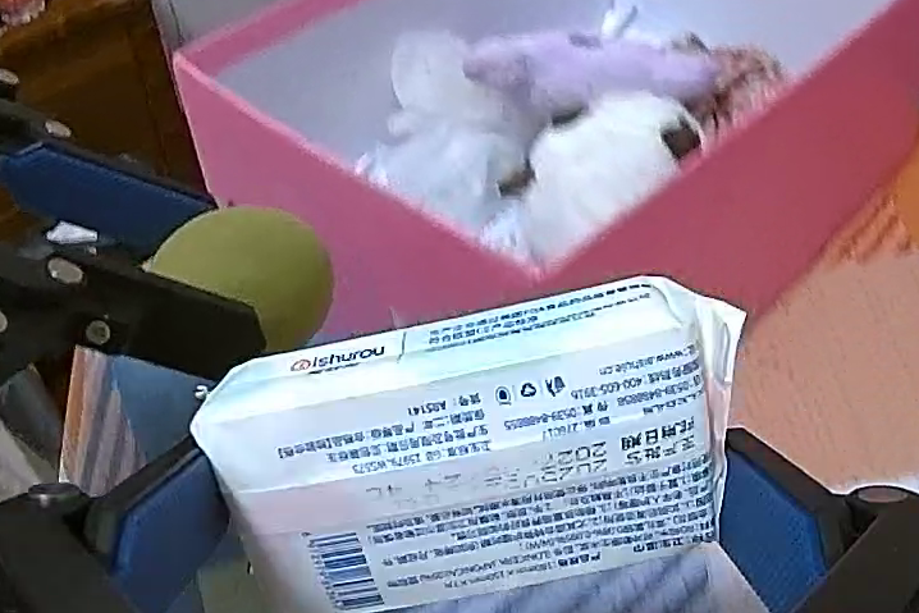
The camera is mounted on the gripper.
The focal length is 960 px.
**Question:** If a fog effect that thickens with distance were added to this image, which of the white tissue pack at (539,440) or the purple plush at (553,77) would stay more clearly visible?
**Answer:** The white tissue pack.

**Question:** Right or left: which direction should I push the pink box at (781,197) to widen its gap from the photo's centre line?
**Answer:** Right.

